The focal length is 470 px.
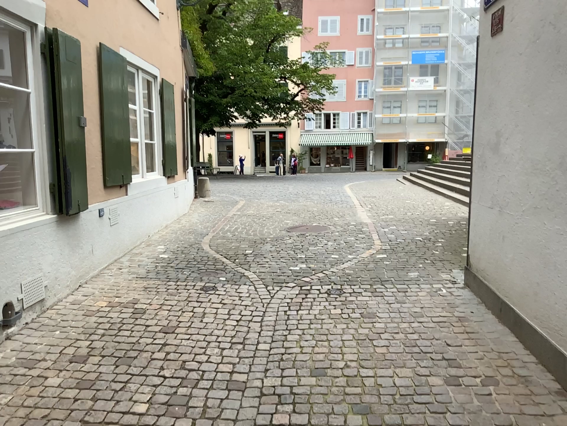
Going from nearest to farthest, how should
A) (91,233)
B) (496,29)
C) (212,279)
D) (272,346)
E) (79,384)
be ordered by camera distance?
(79,384)
(272,346)
(496,29)
(91,233)
(212,279)

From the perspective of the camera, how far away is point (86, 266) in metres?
4.39

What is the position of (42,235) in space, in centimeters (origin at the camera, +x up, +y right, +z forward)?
(-17, -187, 372)

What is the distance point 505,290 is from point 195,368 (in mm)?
2292

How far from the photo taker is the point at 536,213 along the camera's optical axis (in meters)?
2.97

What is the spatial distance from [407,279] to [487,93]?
193 cm

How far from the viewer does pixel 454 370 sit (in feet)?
9.37

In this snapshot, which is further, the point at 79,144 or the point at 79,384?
the point at 79,144

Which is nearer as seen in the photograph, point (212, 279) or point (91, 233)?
point (91, 233)

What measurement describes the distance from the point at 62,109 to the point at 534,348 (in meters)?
3.88

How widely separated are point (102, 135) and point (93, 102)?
39 centimetres

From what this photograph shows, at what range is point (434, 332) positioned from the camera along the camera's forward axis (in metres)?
3.43

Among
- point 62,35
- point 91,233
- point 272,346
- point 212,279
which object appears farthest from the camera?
point 212,279

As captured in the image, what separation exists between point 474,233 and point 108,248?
3533mm

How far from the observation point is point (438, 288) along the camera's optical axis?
14.6 ft

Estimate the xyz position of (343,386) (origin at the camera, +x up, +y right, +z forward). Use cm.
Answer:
(-100, 37, 273)

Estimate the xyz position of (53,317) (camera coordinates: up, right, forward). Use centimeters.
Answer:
(-82, -178, 372)

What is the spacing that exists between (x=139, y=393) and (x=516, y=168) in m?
2.88

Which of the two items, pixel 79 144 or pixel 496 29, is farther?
pixel 79 144

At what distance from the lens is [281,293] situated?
4480 mm

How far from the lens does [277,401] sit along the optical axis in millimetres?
2604

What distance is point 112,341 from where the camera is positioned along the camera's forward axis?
332 centimetres

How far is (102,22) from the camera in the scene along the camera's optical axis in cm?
496
